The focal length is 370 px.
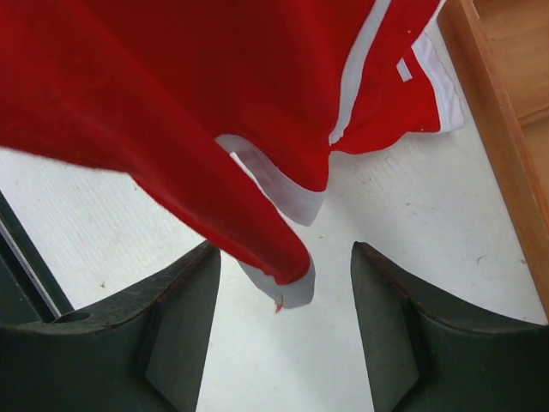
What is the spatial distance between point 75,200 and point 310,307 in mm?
218

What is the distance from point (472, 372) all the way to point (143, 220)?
0.29 meters

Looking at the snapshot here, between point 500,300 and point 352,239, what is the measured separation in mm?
117

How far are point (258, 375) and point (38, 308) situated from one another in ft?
0.69

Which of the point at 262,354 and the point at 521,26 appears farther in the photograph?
the point at 262,354

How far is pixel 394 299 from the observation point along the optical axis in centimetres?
8.8

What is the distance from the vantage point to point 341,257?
285mm

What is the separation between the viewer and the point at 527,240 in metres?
0.24

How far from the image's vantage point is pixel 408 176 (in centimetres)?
27.0

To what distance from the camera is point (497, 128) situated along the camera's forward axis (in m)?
0.23

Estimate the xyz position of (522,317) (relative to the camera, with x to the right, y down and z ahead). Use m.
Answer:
(0.183, 0.082, 0.263)

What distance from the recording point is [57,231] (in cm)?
33.1

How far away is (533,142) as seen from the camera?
247 mm

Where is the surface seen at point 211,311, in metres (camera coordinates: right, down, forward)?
(-0.022, 0.038, 0.135)

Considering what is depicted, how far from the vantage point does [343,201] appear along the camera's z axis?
0.28m

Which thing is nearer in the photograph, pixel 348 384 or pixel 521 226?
pixel 521 226

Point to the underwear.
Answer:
(189,85)

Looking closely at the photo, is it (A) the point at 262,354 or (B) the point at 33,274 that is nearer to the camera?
(A) the point at 262,354
